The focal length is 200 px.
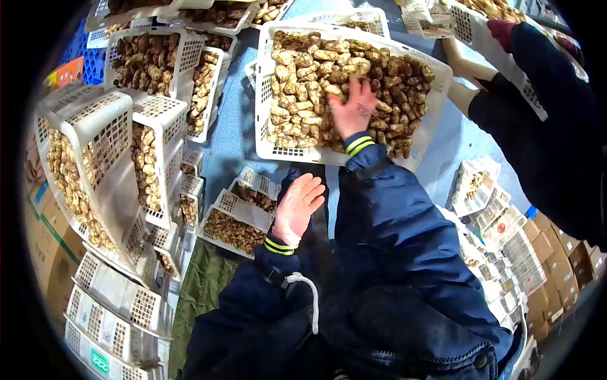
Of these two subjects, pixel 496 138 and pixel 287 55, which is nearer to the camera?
pixel 287 55

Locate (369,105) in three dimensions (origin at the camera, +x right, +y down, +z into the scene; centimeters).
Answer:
(11.7, -18.9, 39.8)

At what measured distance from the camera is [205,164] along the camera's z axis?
103.1 cm

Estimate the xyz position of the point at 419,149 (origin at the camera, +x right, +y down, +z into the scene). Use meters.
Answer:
(0.302, -0.121, 0.515)

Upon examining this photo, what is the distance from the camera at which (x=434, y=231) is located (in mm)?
280

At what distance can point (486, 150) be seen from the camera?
1.019 metres

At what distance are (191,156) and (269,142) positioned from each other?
669 millimetres

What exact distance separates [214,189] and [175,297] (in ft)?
2.611

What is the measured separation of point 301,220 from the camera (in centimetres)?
40.7

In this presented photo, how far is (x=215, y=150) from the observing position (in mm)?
984

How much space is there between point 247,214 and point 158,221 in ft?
1.775

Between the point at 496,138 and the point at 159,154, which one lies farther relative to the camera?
the point at 496,138

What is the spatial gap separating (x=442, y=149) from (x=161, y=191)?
1.385 m

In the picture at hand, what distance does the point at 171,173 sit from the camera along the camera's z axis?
1.276 ft

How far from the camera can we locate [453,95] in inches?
26.17

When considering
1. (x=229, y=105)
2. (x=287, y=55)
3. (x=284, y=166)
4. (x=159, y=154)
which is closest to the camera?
(x=159, y=154)

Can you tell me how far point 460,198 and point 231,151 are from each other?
1.664m

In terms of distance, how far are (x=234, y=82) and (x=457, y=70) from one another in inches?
43.25

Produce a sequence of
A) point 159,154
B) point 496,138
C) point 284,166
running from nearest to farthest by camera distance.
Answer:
point 159,154, point 496,138, point 284,166

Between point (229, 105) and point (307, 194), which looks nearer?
point (307, 194)

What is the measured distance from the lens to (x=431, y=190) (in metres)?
1.285

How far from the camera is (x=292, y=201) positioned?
37.7 cm

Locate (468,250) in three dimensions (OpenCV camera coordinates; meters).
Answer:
(1.025, 0.410, 0.985)
